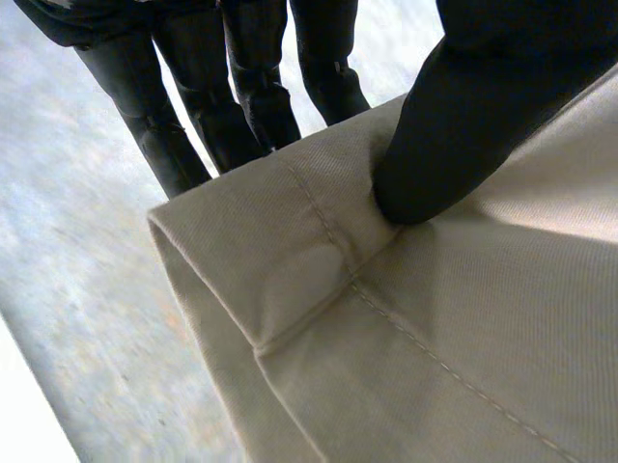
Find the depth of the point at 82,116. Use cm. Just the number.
74.0
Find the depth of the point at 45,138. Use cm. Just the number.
72.8
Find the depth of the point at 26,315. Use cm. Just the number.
62.9
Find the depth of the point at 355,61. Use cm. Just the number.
77.0
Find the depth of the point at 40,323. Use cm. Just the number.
62.5
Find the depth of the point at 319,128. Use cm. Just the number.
73.0
